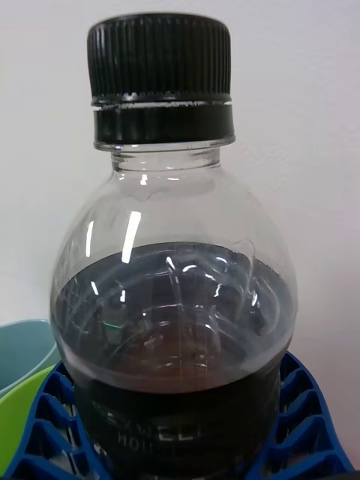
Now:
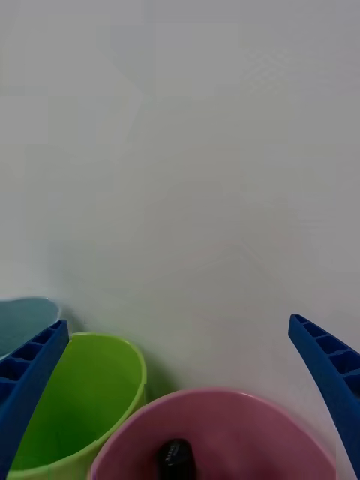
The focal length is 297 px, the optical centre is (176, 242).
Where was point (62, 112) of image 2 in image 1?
[37, 125]
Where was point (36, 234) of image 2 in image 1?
[25, 255]
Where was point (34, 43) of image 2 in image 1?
[0, 54]
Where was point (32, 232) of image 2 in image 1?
[21, 254]
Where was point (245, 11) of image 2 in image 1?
out of view
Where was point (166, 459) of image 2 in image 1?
out of view
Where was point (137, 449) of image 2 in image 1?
out of view
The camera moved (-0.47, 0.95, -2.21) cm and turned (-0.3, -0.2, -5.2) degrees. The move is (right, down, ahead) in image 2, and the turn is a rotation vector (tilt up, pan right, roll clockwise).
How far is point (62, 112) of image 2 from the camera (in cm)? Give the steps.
Same point in image 1: (37, 125)
Lens distortion: small
Corrected for the turn = (37, 125) rotated by (0.3, 0.2, 5.2) degrees = (49, 111)
Shift in x = 49 − 62 = -13 px
Pixels from centre = 49 − 176 = -127 px
Depth = (focal length × move right − pixels from centre × move ahead) ÷ shift = (297 × (-0.47) − (-127) × (-2.21)) ÷ (-13) = (-139.59 − 280.67) ÷ (-13) = -420.26 ÷ (-13) = 32.3 cm
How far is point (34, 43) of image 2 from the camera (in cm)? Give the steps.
Same point in image 1: (0, 54)
Lens distortion: too large to triangulate
Estimated depth ≈ 32.3 cm
